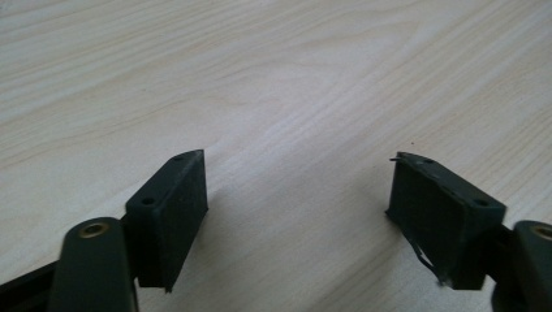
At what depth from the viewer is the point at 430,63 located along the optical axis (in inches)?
5.64

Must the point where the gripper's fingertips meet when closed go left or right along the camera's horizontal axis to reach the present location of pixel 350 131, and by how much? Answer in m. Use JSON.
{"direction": "right", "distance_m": 0.023}

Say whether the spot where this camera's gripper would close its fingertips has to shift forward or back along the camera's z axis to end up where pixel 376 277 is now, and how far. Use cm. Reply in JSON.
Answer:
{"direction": "back", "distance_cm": 1.8}

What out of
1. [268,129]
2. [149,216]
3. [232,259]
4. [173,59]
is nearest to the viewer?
[149,216]

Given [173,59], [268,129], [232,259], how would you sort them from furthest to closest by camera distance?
1. [173,59]
2. [268,129]
3. [232,259]

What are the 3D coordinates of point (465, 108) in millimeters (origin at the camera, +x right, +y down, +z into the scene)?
(88, -22, 130)

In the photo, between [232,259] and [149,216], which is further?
[232,259]

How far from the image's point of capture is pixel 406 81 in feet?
0.451

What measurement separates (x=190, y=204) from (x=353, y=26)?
0.438 ft

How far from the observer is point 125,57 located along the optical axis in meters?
0.144

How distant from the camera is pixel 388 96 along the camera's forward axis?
133 millimetres

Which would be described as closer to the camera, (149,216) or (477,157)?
(149,216)

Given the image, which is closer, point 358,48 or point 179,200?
point 179,200

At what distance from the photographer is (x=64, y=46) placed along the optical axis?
0.485 ft

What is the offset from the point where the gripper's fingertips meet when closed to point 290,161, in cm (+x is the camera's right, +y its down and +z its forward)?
(-0.3, -0.5, 0.3)

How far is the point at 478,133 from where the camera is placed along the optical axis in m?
0.123

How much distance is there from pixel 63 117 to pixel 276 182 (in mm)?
101

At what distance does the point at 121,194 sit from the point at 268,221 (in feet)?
0.191

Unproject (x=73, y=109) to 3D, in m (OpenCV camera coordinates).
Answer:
(-0.093, -0.021, 0.128)

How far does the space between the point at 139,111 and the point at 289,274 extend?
9.6cm

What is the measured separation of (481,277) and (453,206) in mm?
19

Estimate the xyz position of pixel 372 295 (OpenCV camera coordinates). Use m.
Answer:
(0.032, 0.046, 0.093)

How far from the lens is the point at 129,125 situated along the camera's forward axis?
12.4 centimetres

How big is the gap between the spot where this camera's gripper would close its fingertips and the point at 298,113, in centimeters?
3.0

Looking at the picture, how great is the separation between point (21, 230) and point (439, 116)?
0.574 feet

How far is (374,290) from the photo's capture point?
94 mm

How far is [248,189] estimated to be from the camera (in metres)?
0.111
